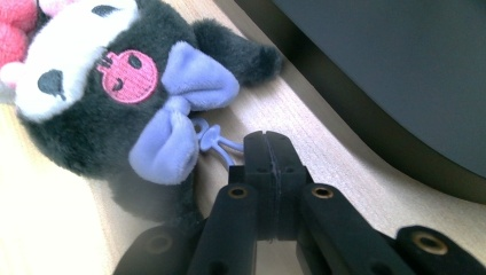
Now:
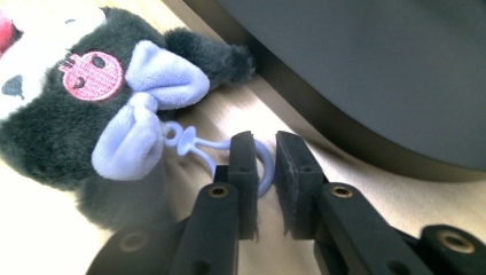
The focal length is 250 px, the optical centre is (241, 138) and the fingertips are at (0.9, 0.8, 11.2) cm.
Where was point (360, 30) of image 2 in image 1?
[413, 29]
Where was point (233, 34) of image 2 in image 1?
[272, 25]
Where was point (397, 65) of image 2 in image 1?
[452, 70]
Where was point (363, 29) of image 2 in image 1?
[417, 28]
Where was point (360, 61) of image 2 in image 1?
[411, 63]
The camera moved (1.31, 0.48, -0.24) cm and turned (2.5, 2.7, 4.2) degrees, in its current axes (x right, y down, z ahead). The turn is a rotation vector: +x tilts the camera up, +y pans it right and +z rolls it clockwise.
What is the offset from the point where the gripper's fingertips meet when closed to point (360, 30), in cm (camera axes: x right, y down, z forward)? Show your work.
Match in image 1: (413, 29)
Lens distortion: small
Corrected for the turn = (413, 29) rotated by (-2.5, -2.7, -4.2) degrees = (386, 33)
Parallax in x = 386 - 360 = 26 px
Pixels from centre = 386 - 241 = 145 px
Depth = (focal length · move right - pixels from centre · move ahead) / parallax = (250 · 1.31 - 145 · (-0.24)) / 26 = (327.5 - (-34.8)) / 26 = 362.3 / 26 = 13.9 cm
Right of the camera = (x - centre x) · depth / focal length = (360 - 241) · 13.9 / 250 = 6.6 cm
Down from the camera = (y - centre y) · depth / focal length = (30 - 138) · 13.9 / 250 = -6.0 cm
Offset = (right, down, depth) - fingertips = (6.6, -6.0, 13.9) - (0.9, 0.8, 11.2) = (5.7, -6.8, 2.7) cm
Would closing now pinch that exact spot? no
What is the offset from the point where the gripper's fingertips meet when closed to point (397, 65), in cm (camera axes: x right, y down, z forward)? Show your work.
Match in image 1: (452, 70)
Lens distortion: small
Corrected for the turn = (452, 70) rotated by (-2.5, -2.7, -4.2) degrees = (425, 70)
Parallax in x = 425 - 397 = 28 px
Pixels from centre = 425 - 241 = 184 px
Depth = (focal length · move right - pixels from centre · move ahead) / parallax = (250 · 1.31 - 184 · (-0.24)) / 28 = (327.5 - (-44.16)) / 28 = 371.66 / 28 = 13.3 cm
Right of the camera = (x - centre x) · depth / focal length = (397 - 241) · 13.3 / 250 = 8.3 cm
Down from the camera = (y - centre y) · depth / focal length = (65 - 138) · 13.3 / 250 = -3.9 cm
Offset = (right, down, depth) - fingertips = (8.3, -3.9, 13.3) - (0.9, 0.8, 11.2) = (7.4, -4.7, 2.1) cm
Would closing now pinch that exact spot? no
